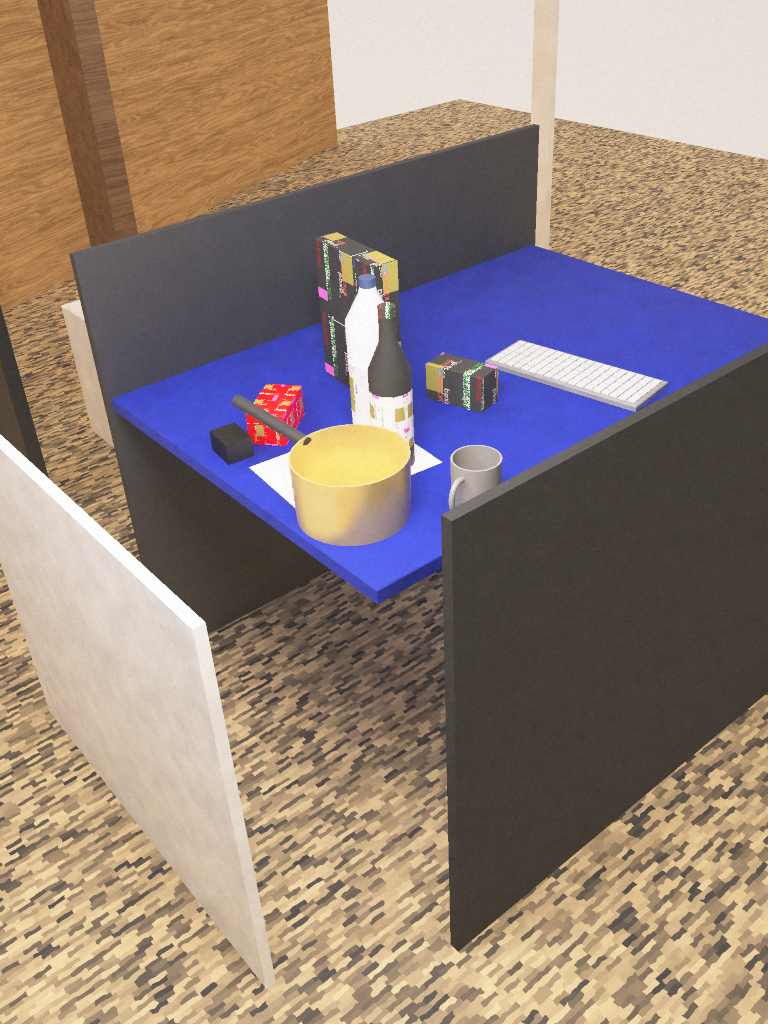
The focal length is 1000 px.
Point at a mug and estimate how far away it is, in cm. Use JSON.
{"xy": [472, 479], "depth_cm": 160.8}
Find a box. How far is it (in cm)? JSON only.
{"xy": [280, 406], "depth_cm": 189.3}
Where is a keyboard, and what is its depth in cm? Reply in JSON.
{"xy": [578, 375], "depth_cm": 204.3}
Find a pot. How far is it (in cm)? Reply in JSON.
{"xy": [345, 466], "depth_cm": 175.7}
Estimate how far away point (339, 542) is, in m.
1.617
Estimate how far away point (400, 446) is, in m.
1.682
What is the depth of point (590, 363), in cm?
208.5
